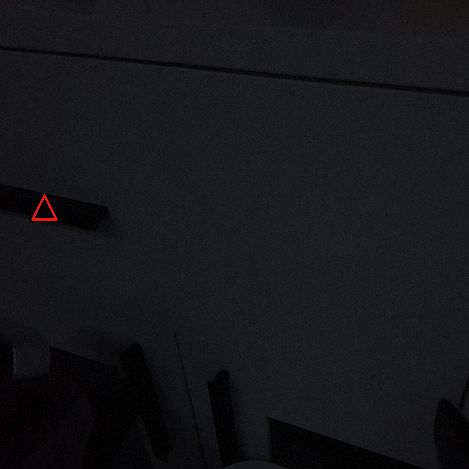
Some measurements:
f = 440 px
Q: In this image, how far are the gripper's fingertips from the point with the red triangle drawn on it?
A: 23.4 centimeters
